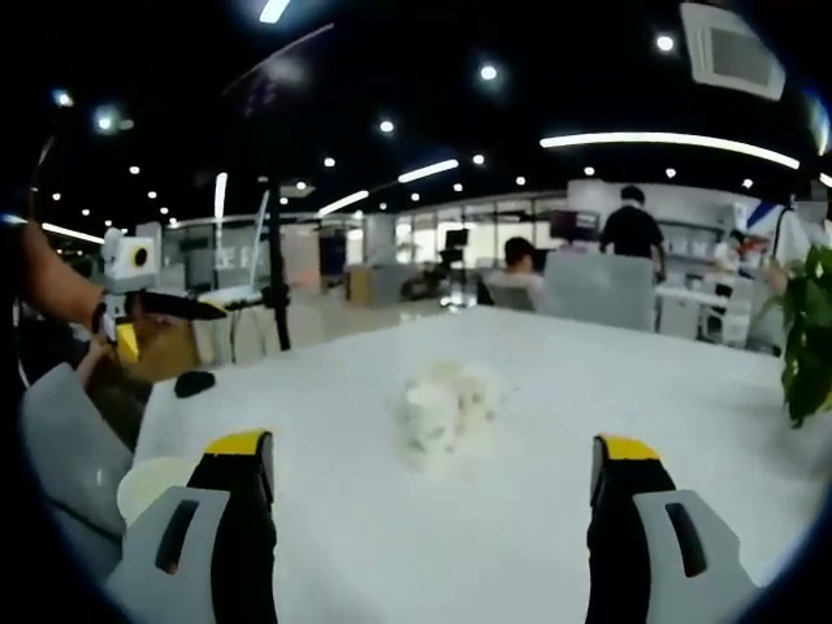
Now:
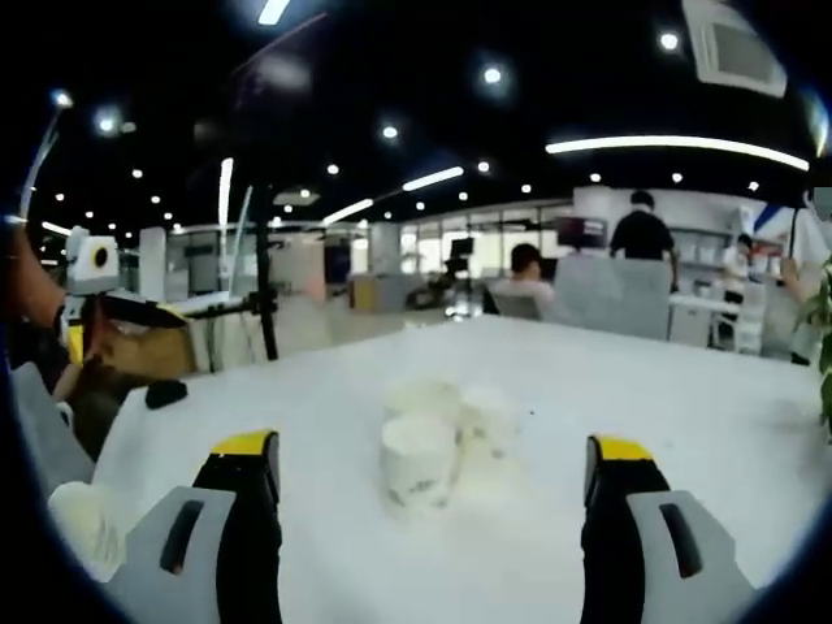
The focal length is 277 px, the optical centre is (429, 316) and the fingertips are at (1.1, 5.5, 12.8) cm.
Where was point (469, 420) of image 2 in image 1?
[470, 411]
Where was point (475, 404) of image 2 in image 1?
[474, 396]
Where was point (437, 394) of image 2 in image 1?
[438, 386]
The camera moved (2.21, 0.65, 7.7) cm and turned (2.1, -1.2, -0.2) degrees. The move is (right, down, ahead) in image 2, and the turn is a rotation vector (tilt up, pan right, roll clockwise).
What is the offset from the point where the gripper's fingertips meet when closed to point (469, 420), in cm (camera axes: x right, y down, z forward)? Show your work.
In image 1: (470, 411)
Lens distortion: too large to triangulate
Estimated depth ~ 21.5 cm
Right of the camera ~ 3.4 cm
Down from the camera ~ 8.6 cm
From the fingertips = (right, down, depth) - fingertips = (3.4, 8.6, 21.5) - (1.1, 5.5, 12.8) = (2.3, 3.1, 8.7) cm
Between the fingers? no
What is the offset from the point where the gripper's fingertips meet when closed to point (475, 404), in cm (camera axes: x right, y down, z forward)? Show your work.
In image 1: (474, 396)
Lens distortion: too large to triangulate
Estimated depth ~ 22.7 cm
Right of the camera ~ 4.0 cm
Down from the camera ~ 7.6 cm
From the fingertips = (right, down, depth) - fingertips = (4.0, 7.6, 22.7) - (1.1, 5.5, 12.8) = (2.9, 2.1, 9.9) cm
Between the fingers? no
